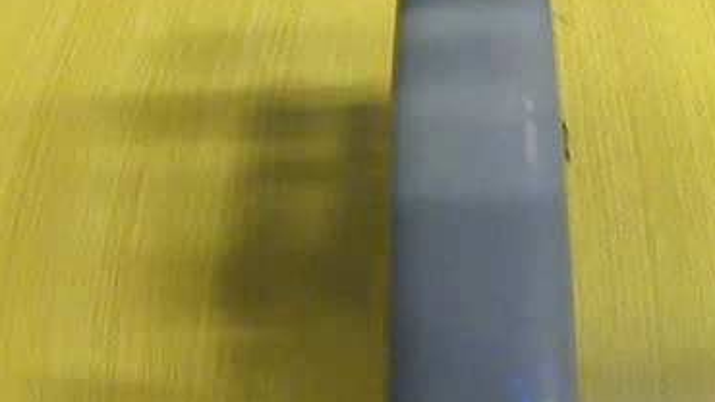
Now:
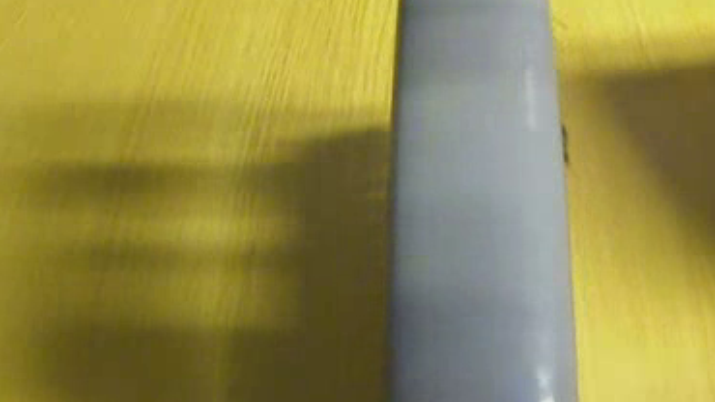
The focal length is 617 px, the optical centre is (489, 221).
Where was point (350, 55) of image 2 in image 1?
[254, 4]
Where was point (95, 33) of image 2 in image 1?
out of view
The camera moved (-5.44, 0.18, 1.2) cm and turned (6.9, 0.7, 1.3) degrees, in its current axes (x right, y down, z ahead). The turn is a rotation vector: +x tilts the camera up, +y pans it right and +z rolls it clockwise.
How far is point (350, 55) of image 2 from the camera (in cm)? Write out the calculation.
Same point in image 1: (254, 4)
Lens distortion: too large to triangulate
Depth: about 25.6 cm
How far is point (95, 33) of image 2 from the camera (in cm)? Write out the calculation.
Same point in image 1: out of view, so can't triangulate
Depth: about 25.0 cm
